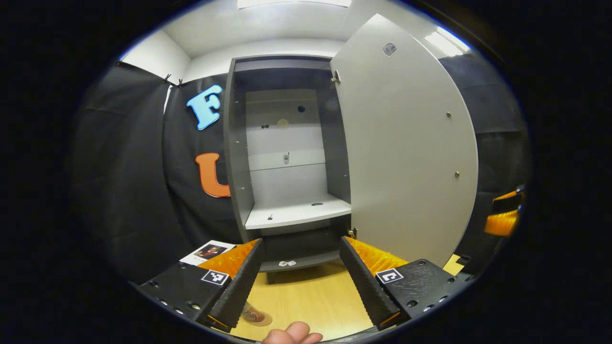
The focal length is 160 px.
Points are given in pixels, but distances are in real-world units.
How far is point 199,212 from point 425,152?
1.074 metres

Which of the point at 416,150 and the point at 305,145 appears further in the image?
the point at 305,145

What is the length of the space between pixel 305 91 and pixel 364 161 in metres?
0.559

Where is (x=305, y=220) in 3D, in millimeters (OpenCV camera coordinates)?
(2, 156, 425)

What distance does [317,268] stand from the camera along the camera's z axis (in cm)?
54.3

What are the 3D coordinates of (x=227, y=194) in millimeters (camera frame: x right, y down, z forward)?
(-445, 140, 794)

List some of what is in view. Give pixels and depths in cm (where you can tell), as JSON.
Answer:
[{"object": "round coaster", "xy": [260, 319]}, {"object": "open grey cabinet", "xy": [287, 143], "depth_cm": 68.4}]

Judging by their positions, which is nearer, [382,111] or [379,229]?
[382,111]

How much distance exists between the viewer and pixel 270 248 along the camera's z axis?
1.775 feet

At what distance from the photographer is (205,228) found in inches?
30.17

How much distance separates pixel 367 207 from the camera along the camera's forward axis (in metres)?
0.397

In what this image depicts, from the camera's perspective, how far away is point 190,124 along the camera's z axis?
738mm

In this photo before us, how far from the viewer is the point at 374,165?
0.359 metres

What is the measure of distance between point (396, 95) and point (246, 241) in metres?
0.562

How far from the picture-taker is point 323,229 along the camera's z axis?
2.291 ft

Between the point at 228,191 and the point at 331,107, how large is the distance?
28.57 inches

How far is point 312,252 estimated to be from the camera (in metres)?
0.505

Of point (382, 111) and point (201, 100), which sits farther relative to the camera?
point (201, 100)
